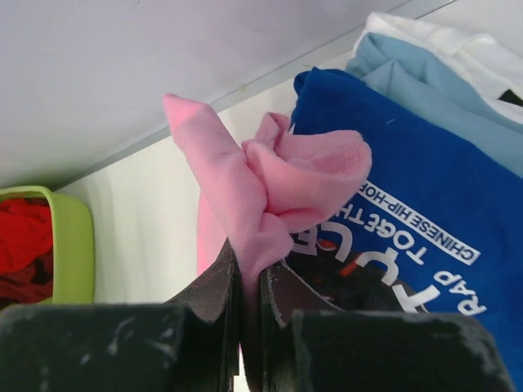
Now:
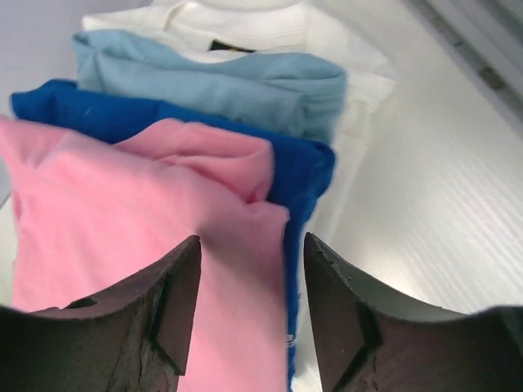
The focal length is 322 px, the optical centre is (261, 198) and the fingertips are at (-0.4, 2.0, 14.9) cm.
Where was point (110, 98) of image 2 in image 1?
[416, 119]
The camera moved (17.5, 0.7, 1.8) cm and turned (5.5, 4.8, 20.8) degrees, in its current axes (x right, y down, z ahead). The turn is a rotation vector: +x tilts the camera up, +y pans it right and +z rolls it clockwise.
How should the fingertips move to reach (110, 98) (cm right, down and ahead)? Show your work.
Same point in image 1: (416, 119)
Lens distortion: small
Corrected for the turn = (416, 119) rotated by (-5.5, -4.8, -20.8) degrees = (351, 110)
Disparity in x = 351 - 110 = 241 px
Pixels from centre = 351 - 261 = 90 px
Depth = (focal length * move right - pixels from centre * move ahead) / disparity = (322 * 17.5 - 90 * 1.8) / 241 = (5635 - 162) / 241 = 5473 / 241 = 22.7 cm
Right of the camera ≈ -10.8 cm
Down from the camera ≈ -7.2 cm
Offset = (right, down, depth) - fingertips = (-10.8, -7.2, 22.7) - (-0.4, 2.0, 14.9) = (-10.4, -9.2, 7.8) cm
Between the fingers? no
